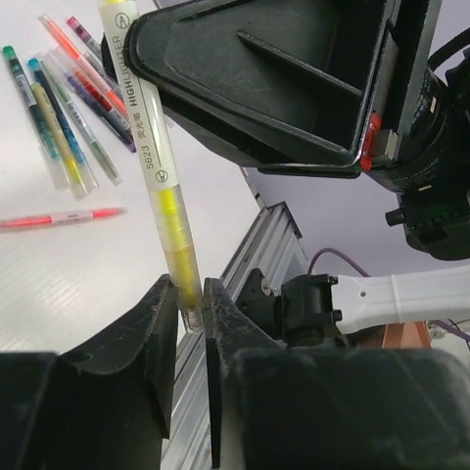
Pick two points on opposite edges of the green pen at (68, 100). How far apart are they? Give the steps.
True size ≈ 14.9 cm
Edge pixels: (43, 55), (116, 184)
Apparent size = √((116 - 43)² + (184 - 55)²) = 148 px
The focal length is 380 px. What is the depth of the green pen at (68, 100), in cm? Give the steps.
Distance from the camera = focal length · true size / apparent size = 380 · 14.9 / 148 = 38.3 cm
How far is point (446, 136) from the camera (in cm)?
19.1
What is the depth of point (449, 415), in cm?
3.0
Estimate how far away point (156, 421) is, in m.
0.085
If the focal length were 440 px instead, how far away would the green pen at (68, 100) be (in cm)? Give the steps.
Distance from the camera = focal length · true size / apparent size = 440 · 14.9 / 148 = 44.3 cm
